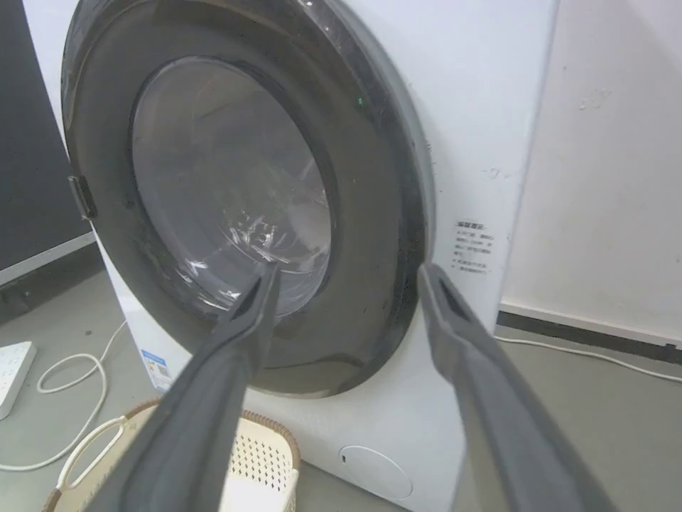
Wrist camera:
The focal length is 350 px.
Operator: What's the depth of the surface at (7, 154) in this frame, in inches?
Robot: Roughly 34.9 in.
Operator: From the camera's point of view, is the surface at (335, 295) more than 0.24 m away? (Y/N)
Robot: Y
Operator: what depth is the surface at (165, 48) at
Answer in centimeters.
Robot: Roughly 32.5 cm.
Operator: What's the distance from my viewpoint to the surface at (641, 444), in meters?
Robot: 0.602 m.
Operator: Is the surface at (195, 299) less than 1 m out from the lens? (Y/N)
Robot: Y
